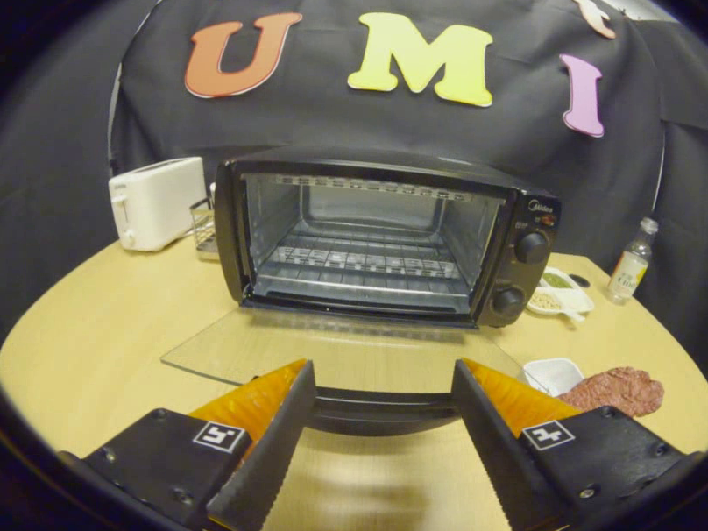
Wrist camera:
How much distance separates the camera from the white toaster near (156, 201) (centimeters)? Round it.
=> 41 cm
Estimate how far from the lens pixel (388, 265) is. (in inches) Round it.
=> 15 in
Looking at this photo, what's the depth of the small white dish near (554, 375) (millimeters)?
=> 208 mm
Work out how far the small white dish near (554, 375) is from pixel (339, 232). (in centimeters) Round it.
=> 39 cm
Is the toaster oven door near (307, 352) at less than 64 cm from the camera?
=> yes
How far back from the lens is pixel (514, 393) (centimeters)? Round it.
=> 9 cm
